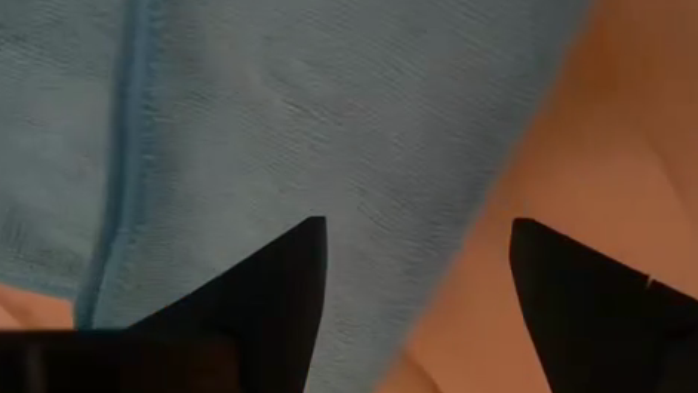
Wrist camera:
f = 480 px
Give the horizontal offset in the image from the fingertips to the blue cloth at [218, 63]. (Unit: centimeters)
Left: 5.3 cm
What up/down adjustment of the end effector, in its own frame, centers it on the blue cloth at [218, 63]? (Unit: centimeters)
Up: 3.7 cm
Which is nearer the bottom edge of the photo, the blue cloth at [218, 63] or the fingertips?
The fingertips
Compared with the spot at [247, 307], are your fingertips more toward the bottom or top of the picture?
Top
